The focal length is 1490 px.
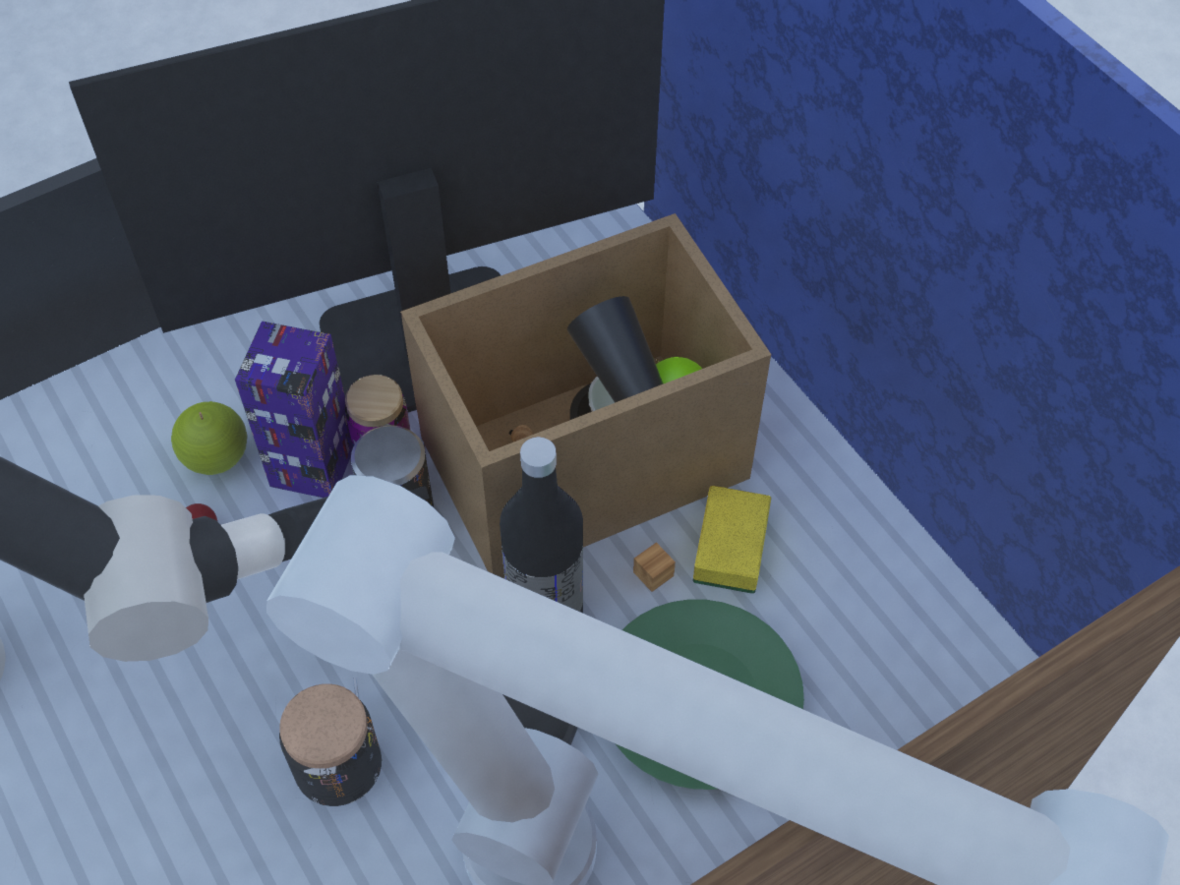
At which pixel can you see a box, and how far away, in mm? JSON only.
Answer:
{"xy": [296, 408], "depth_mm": 1454}

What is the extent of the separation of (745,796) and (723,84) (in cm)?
99.5

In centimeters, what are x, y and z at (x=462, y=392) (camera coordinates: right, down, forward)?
(-13.5, -5.3, 157.9)

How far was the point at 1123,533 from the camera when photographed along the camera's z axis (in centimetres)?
147.2

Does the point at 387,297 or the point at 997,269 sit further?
the point at 387,297

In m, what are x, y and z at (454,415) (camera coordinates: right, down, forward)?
(-0.125, -0.025, 1.383)

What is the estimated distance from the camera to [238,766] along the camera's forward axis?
1423mm

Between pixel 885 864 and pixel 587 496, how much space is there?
1.462 ft

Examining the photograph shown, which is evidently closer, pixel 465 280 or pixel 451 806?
pixel 451 806

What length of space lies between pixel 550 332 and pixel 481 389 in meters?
0.098

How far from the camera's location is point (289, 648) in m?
1.493

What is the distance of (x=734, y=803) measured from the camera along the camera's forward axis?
1.404m

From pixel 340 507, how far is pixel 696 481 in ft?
2.004

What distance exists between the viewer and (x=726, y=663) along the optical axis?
1.480 m

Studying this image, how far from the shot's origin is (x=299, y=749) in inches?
52.09

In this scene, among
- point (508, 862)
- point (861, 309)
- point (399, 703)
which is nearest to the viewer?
point (399, 703)

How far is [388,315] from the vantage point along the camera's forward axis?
171.7 cm

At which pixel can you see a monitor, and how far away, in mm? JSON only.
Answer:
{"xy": [374, 154], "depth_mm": 1438}

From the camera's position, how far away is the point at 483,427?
1639mm
